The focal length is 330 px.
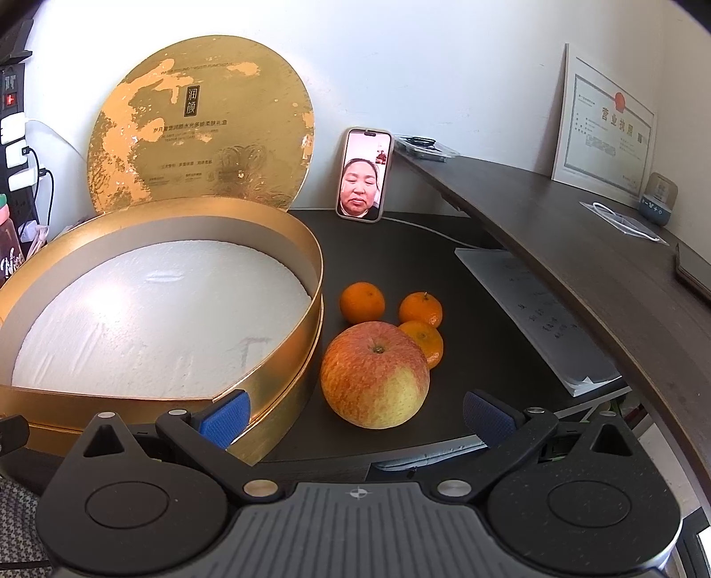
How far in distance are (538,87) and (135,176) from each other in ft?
2.443

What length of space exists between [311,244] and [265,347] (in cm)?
10.4

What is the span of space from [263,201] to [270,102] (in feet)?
0.473

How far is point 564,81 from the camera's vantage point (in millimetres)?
469

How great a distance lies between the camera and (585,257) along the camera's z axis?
9.44 inches

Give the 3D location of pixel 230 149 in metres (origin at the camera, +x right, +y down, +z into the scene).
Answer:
(-0.175, -0.221, 0.385)

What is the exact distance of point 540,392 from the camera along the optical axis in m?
0.283

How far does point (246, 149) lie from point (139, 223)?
0.582ft

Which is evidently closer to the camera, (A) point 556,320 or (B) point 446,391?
(B) point 446,391

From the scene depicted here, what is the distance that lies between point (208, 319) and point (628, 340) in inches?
13.38

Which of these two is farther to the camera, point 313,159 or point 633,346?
point 313,159

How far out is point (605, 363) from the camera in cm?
31.2

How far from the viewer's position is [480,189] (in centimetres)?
35.4

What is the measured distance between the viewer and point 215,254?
0.382 meters

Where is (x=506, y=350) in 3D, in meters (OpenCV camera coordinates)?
(0.158, 0.041, 0.328)

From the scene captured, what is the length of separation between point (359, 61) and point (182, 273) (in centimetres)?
42.4

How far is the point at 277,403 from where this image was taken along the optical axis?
19.6 cm

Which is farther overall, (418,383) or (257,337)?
(257,337)

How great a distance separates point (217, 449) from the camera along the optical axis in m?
0.069

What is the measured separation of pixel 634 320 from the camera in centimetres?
17.0

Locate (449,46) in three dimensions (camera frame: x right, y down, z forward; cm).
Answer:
(15.9, -46.4, 42.0)

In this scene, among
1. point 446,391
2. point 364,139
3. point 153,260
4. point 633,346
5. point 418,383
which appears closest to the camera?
point 633,346

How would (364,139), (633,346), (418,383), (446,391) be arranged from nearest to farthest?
1. (633,346)
2. (418,383)
3. (446,391)
4. (364,139)
